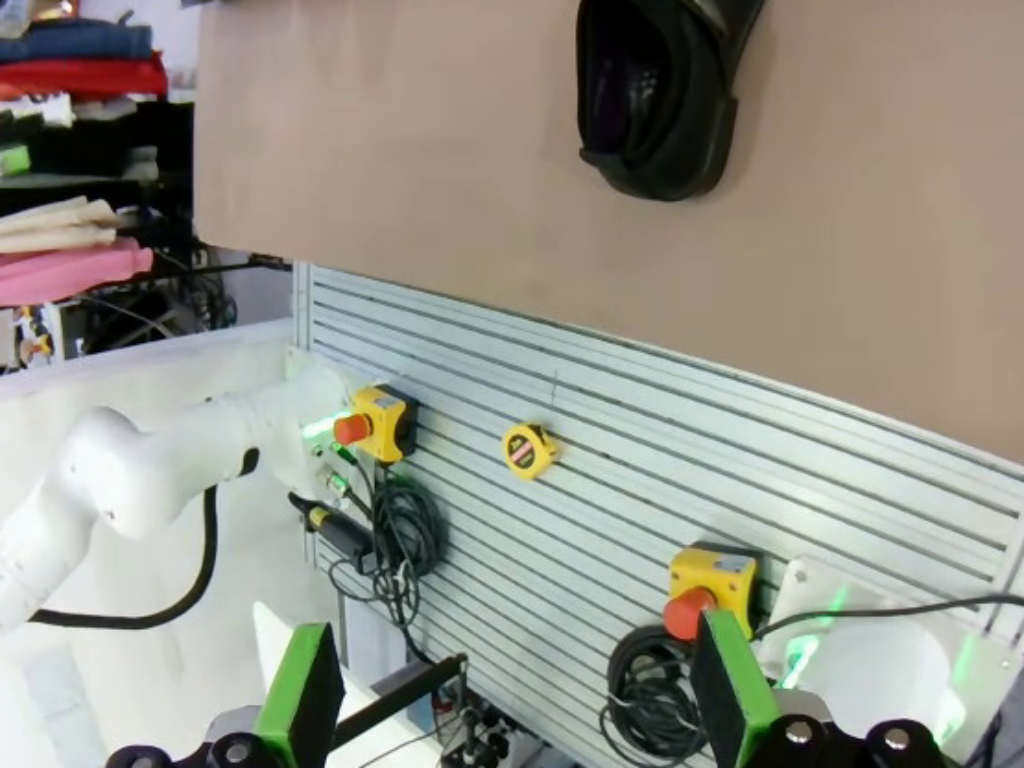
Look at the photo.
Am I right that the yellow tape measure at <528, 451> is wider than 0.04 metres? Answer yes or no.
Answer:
Yes.
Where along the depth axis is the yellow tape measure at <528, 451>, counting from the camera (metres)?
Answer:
0.737 metres.
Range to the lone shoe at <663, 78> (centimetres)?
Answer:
33.4 centimetres.
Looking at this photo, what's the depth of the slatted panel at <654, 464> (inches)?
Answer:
25.8 inches.
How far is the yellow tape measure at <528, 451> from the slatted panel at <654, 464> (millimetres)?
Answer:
148 millimetres.
